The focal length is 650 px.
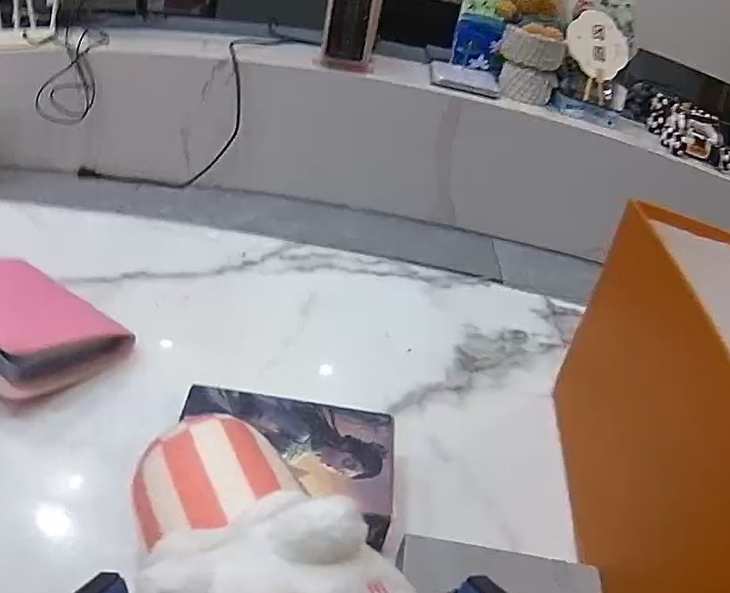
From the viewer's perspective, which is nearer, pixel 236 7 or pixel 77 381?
pixel 77 381

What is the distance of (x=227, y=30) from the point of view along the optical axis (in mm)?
1607

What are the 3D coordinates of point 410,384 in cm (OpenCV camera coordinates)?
(2.3, 4.4, 33.9)

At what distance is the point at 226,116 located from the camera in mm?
1402

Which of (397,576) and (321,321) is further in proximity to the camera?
(321,321)

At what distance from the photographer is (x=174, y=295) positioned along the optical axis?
37.2 centimetres

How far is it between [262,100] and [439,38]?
501 mm

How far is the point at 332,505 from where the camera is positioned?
0.539ft

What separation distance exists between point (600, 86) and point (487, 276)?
0.543 m

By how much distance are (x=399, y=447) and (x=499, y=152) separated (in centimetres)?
119.8

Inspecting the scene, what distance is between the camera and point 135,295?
365 millimetres

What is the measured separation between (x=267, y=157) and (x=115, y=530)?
1281mm

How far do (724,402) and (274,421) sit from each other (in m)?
0.170

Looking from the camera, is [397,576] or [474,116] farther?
[474,116]

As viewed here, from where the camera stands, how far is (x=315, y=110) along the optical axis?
4.549 ft

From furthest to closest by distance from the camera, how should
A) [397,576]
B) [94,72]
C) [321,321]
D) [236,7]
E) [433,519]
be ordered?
[236,7] → [94,72] → [321,321] → [433,519] → [397,576]

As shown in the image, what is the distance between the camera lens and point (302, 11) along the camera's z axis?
158.9 cm

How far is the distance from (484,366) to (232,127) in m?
1.180

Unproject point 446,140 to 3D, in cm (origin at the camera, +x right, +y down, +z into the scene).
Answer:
(17.6, -33.7, 139.9)

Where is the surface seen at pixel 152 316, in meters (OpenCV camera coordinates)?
(-0.115, 0.009, 0.353)

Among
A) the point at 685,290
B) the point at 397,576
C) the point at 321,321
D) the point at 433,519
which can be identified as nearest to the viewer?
the point at 397,576

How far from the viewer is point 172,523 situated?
173 mm

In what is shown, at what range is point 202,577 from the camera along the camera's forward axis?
15.3 centimetres
